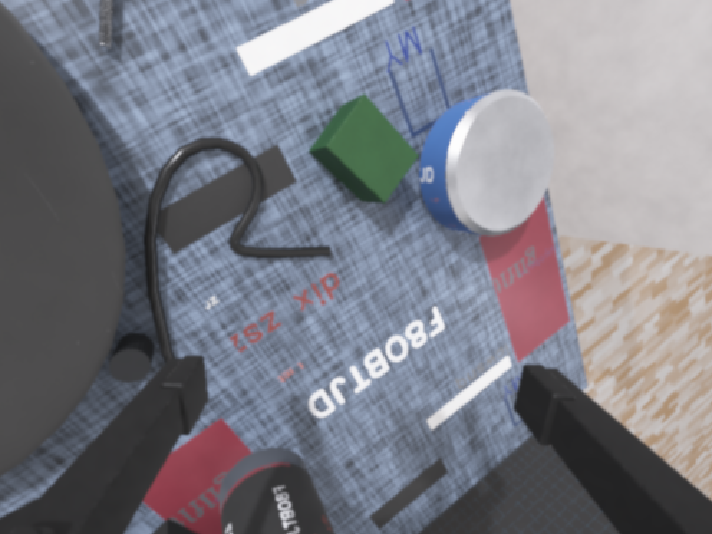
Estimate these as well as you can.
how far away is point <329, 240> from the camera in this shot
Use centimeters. about 22.2 centimetres
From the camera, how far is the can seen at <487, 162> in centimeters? about 21.8 centimetres
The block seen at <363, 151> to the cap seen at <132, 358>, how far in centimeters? about 15.7 centimetres
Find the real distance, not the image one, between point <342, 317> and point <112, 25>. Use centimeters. about 19.1 centimetres
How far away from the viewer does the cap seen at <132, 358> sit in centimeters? about 16.4 centimetres
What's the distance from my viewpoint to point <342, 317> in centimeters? about 23.7 centimetres
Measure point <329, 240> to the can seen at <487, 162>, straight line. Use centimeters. about 10.3 centimetres
